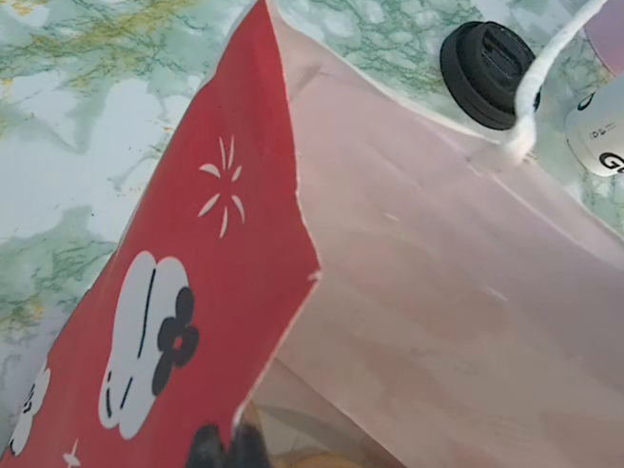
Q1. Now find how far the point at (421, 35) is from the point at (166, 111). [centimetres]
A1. Close to 24.6 centimetres.

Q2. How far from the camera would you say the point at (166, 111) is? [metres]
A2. Looks like 0.397 metres.

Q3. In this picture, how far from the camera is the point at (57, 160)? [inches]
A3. I'd say 13.8 inches.

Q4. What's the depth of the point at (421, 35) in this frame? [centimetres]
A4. I'd say 53.7 centimetres.

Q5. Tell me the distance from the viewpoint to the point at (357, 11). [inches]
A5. That's 19.9 inches.

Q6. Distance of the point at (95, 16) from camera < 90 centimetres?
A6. Yes

